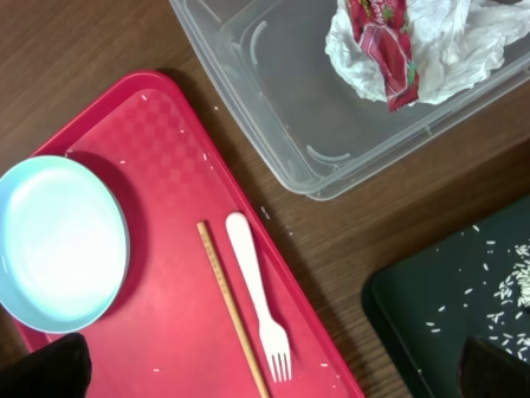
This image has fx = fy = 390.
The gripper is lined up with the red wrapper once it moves 0.084 m right and 0.068 m up.
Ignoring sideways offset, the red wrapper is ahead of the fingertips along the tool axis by 0.248 m.
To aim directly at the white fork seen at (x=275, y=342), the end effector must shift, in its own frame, down.
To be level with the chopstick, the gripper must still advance 0.261 m.
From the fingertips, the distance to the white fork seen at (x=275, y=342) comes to 0.276 m.
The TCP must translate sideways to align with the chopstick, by 0.071 m left.
